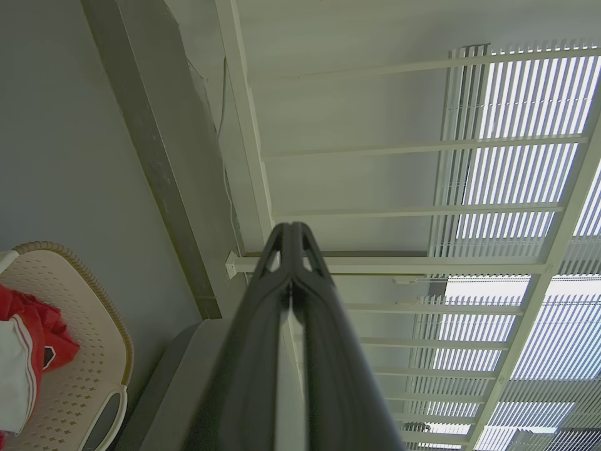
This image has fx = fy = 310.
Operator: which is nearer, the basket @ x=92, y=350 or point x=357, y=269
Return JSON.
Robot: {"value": "basket @ x=92, y=350"}
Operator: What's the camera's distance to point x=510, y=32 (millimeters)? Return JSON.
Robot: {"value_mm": 710}
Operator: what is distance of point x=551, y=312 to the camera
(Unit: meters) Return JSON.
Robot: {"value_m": 1.126}
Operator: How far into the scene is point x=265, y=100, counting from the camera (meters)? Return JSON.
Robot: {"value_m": 0.910}
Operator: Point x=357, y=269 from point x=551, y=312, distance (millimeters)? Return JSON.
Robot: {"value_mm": 746}
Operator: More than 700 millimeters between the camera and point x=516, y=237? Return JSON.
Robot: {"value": true}
